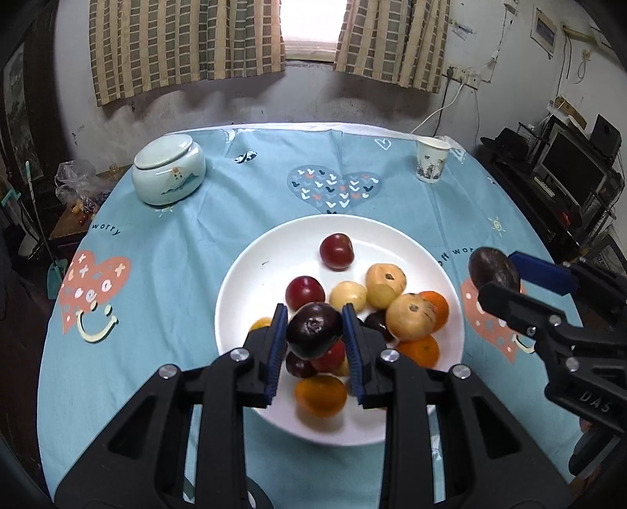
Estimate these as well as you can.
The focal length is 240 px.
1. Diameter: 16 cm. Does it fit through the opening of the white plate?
yes
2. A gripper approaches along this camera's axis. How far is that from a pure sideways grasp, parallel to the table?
approximately 52 deg
